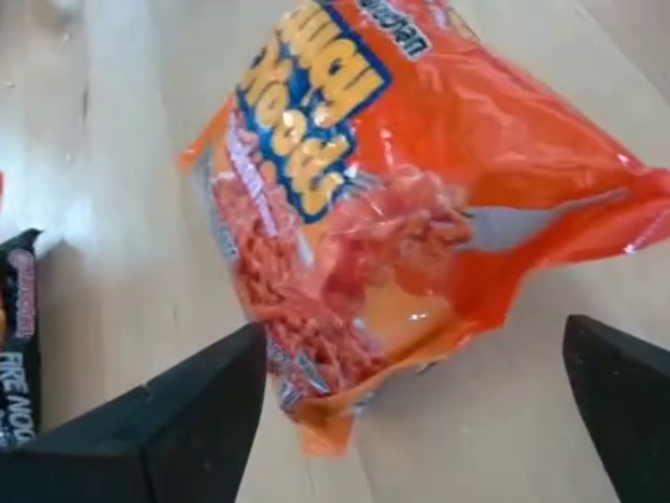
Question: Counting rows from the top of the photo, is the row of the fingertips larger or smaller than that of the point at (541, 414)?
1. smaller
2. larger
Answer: 1

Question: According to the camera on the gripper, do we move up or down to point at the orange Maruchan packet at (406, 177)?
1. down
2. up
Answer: 2

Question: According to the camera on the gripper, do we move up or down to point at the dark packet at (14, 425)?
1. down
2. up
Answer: 1

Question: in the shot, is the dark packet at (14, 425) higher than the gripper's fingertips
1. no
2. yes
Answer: 1

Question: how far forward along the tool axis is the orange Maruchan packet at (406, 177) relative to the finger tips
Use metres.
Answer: 0.009 m

